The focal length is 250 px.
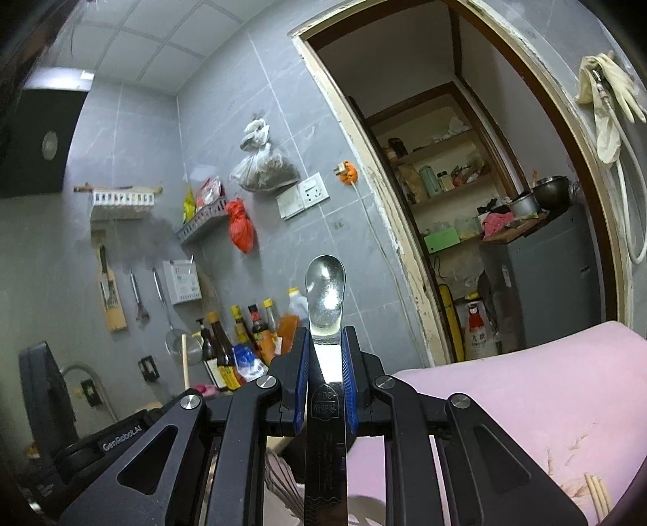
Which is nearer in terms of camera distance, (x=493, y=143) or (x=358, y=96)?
(x=493, y=143)

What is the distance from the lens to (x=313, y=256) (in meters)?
0.752

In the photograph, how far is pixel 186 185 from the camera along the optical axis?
100.7 cm

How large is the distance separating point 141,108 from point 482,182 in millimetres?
2299

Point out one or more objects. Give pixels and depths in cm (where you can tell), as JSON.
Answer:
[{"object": "steel spoon", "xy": [324, 295], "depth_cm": 14.6}, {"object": "pink cloth", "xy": [526, 389]}, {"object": "doorway", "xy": [465, 202], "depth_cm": 164.1}]

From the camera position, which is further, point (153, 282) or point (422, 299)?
point (153, 282)

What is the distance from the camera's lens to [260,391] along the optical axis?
0.075 metres

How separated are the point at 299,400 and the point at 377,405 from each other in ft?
0.085

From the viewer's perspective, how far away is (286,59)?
701 mm

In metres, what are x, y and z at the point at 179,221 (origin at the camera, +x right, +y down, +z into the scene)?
(-0.608, -0.207, 0.930)

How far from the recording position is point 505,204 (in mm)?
1308

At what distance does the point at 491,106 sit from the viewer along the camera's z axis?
1.095 m

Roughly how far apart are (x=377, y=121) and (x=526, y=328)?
1804 millimetres

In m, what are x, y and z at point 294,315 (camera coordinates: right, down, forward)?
(-0.076, 0.128, 0.698)

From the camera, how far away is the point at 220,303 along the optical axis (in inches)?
38.04

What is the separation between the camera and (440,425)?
0.062 metres

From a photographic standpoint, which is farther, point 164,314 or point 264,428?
point 164,314

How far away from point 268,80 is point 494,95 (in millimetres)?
1327
